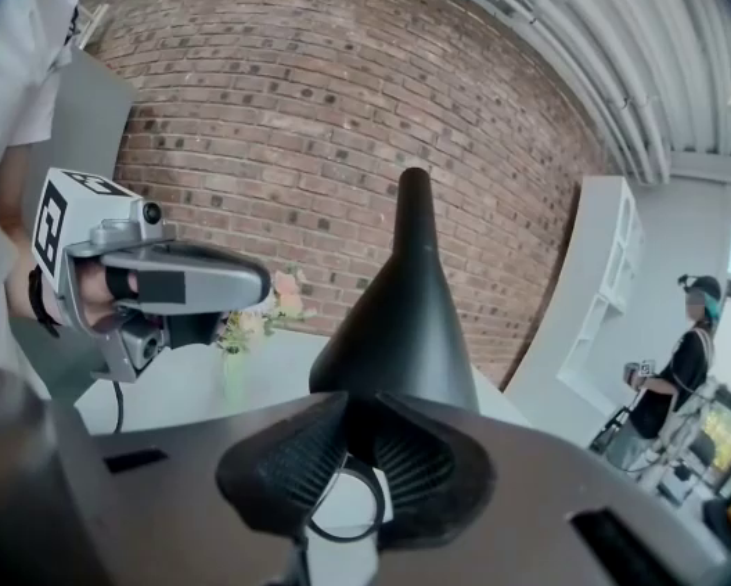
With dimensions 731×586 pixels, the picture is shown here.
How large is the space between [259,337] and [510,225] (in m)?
1.07

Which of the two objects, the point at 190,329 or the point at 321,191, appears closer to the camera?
the point at 190,329

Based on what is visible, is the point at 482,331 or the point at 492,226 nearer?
the point at 492,226

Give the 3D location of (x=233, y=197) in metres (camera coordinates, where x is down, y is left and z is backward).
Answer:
(-0.303, 0.421, -0.562)

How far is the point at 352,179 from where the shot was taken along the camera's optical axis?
63.4 centimetres

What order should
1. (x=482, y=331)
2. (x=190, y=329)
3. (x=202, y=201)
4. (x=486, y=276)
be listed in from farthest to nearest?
(x=482, y=331) → (x=486, y=276) → (x=202, y=201) → (x=190, y=329)

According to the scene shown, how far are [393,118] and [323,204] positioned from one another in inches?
15.50

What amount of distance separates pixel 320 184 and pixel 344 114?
0.834 ft

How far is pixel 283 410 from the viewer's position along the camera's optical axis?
0.268 ft

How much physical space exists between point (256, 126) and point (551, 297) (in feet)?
5.78

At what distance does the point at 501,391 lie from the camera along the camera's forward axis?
1305 mm

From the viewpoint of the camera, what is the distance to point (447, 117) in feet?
2.03

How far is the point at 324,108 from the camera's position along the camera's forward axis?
53.1cm

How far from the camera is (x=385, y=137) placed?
0.61m

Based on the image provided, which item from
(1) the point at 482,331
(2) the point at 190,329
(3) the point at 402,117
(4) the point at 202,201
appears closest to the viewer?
(2) the point at 190,329

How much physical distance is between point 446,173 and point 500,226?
14.46 inches

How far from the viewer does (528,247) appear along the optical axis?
91.5 cm

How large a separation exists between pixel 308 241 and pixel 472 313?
0.82 m

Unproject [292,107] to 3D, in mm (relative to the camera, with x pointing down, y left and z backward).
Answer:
(-588, 229, -507)

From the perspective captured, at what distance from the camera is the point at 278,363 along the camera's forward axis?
22.96 inches

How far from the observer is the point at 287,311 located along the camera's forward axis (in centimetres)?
31.9

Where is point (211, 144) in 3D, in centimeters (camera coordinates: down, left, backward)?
(-46.9, 49.0, -48.4)
